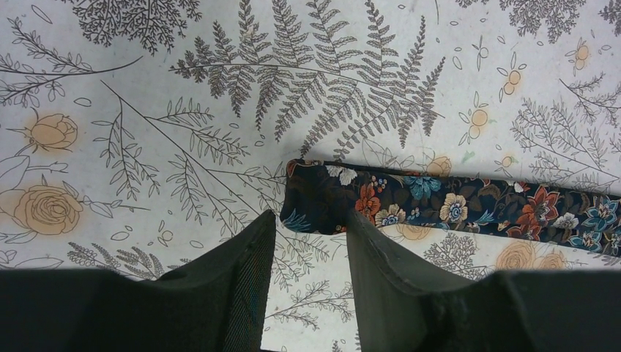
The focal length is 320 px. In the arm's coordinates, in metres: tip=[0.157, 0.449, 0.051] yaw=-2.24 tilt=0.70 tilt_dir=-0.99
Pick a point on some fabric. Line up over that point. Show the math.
Fabric: pixel (523, 210)
Going straight down, the gripper lands at: (302, 206)
Error right in the image ~ 0.165 m
Error up in the image ~ -0.021 m
Image right, in the arm's axes = (cos(yaw), sin(yaw)) = (cos(-2.24), sin(-2.24)) = (-0.620, -0.784)
Image up, in the arm's axes = (-sin(yaw), cos(yaw)) = (0.784, -0.620)
Move = error right * image right + error up * image up = 0.165 * (-0.620, -0.784) + (-0.021) * (0.784, -0.620) = (-0.119, -0.116) m
Goal = tip + move = (0.157, 0.449) + (-0.119, -0.116) = (0.038, 0.333) m
Length of the move = sqrt((-0.119)**2 + (-0.116)**2) = 0.166 m
Lined up before moving (within 0.02 m)? 0.166 >= 0.02, so no
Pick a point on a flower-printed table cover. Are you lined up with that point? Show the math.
Flower-printed table cover: pixel (169, 95)
Going straight down, the gripper lands at: (302, 206)
Error right in the image ~ -0.064 m
Error up in the image ~ 0.058 m
Image right, in the arm's axes = (cos(yaw), sin(yaw)) = (cos(-2.24), sin(-2.24)) = (-0.620, -0.784)
Image up, in the arm's axes = (-sin(yaw), cos(yaw)) = (0.784, -0.620)
Move = error right * image right + error up * image up = -0.064 * (-0.620, -0.784) + 0.058 * (0.784, -0.620) = (0.085, 0.014) m
Goal = tip + move = (0.157, 0.449) + (0.085, 0.014) = (0.242, 0.463) m
Length of the move = sqrt(0.085**2 + 0.014**2) = 0.086 m
Lined up (within 0.02 m)? 0.086 >= 0.02, so no
